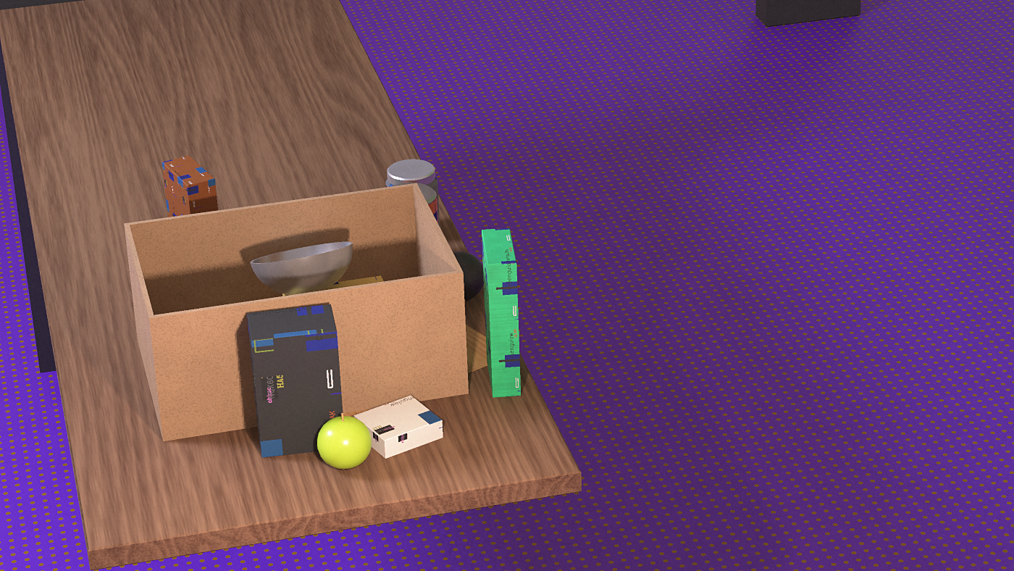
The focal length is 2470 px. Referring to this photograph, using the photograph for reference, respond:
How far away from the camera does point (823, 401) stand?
173.68 inches

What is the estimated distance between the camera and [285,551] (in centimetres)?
404.7

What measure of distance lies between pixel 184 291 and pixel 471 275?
373 millimetres

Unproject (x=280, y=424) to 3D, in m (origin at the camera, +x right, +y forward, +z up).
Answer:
(-0.268, 2.926, -0.165)

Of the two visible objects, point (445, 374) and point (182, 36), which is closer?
point (445, 374)

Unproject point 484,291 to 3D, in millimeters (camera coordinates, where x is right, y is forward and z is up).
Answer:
(-27, 3065, -8)

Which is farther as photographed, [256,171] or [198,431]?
[256,171]

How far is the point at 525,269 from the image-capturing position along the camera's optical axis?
192.60 inches

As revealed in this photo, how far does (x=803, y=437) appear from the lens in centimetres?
430.8

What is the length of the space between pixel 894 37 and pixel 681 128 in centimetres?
72.5

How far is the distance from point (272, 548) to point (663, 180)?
1525 millimetres

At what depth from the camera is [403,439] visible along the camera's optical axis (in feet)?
9.638

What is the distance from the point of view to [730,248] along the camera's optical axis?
16.221 ft

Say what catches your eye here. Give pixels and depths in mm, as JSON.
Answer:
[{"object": "box", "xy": [501, 312], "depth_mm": 2995}]

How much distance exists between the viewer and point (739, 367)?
14.852 feet

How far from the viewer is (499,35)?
19.581ft

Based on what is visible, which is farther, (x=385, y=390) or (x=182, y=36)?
(x=182, y=36)

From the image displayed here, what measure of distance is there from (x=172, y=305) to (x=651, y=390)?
1.462m
